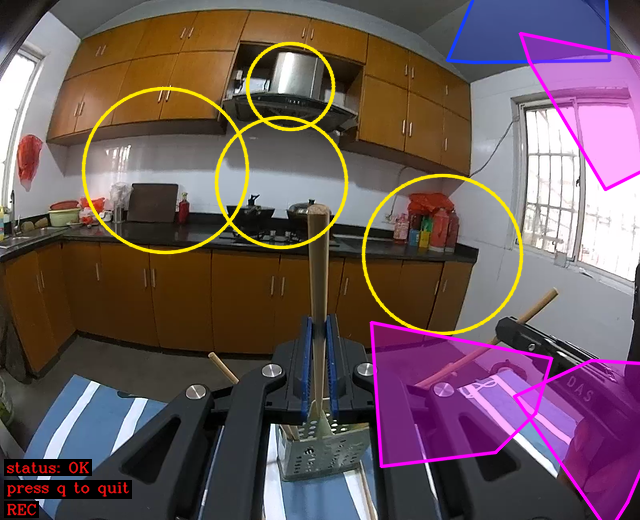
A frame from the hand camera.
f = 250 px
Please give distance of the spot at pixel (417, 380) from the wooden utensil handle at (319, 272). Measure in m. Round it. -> 1.7
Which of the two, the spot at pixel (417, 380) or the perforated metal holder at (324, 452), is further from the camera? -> spot at pixel (417, 380)
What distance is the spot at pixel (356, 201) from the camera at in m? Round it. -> 2.0
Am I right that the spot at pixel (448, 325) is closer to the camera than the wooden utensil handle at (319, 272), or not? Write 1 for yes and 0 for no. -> 0
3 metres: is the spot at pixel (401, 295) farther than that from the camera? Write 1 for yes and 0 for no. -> 0
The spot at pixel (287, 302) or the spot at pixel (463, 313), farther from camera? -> spot at pixel (463, 313)
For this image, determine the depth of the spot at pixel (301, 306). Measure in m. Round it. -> 1.5
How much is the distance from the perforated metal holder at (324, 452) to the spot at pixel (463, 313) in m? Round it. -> 2.1
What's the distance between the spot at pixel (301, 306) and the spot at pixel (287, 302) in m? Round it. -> 0.1
